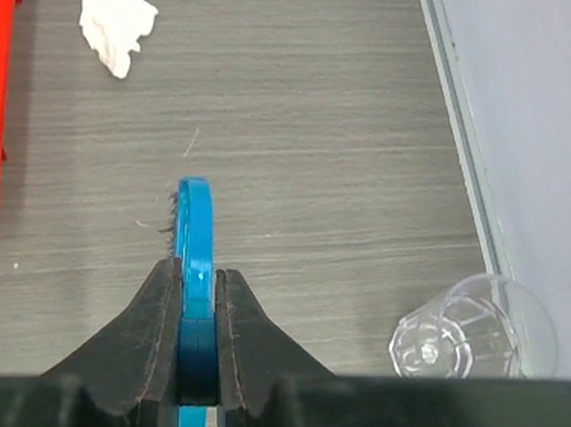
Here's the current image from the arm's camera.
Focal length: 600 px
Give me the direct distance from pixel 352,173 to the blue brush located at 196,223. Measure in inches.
15.3 in
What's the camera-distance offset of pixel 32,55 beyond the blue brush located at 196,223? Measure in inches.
13.2 in
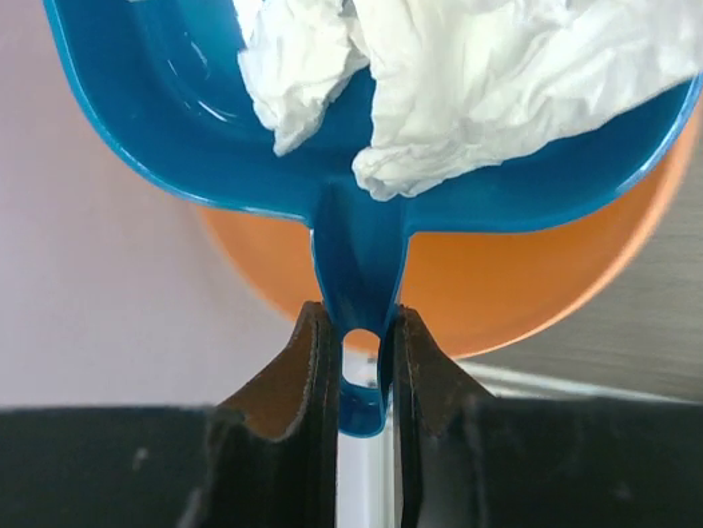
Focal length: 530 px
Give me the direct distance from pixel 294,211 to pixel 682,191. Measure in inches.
15.0 in
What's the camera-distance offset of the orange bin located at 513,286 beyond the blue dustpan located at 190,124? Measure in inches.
4.8 in
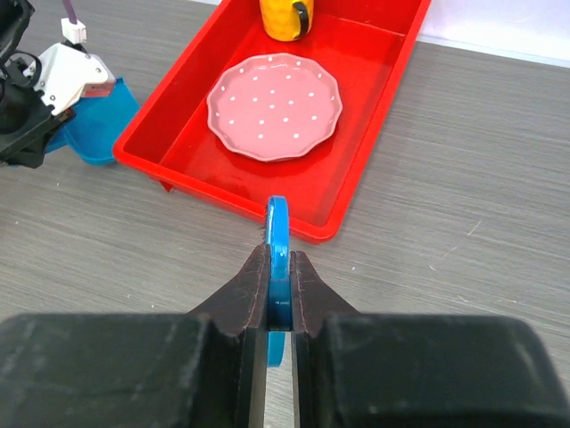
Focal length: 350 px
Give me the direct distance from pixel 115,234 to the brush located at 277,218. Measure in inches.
15.7 in
